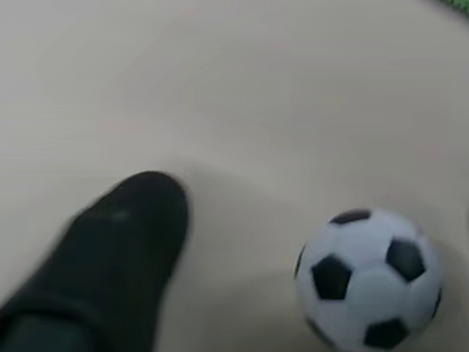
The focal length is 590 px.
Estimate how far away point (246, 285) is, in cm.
9.7
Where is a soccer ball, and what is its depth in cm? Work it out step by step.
Pixel: (369, 273)
Edges: (316, 334), (420, 230)
Size in the image = √((420 - 316)² + (334 - 230)²) = 147 px
Real size ≈ 2.2 cm
Distance = focal length · real size / size in the image = 590 · 2.2 / 147 = 8.8 cm
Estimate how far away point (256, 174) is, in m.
0.111
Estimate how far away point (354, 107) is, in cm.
12.5
